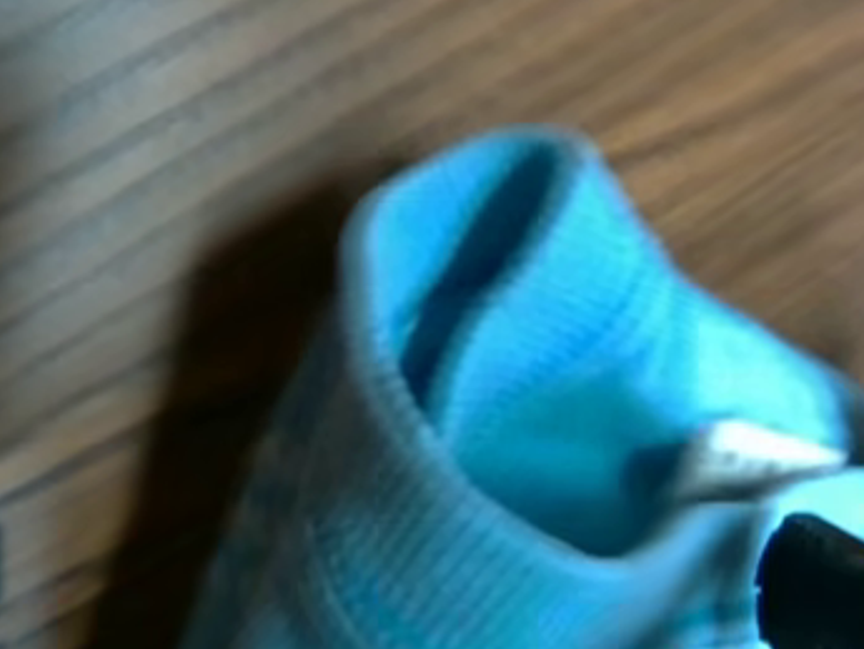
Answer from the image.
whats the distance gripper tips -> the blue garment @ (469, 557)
0.5 inches.
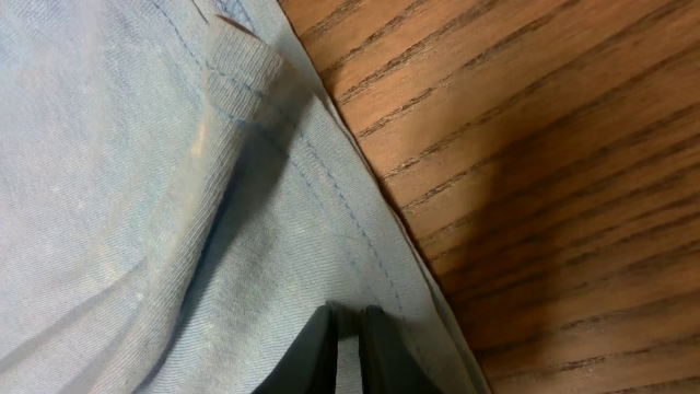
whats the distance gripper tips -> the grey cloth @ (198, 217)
2.0 inches.
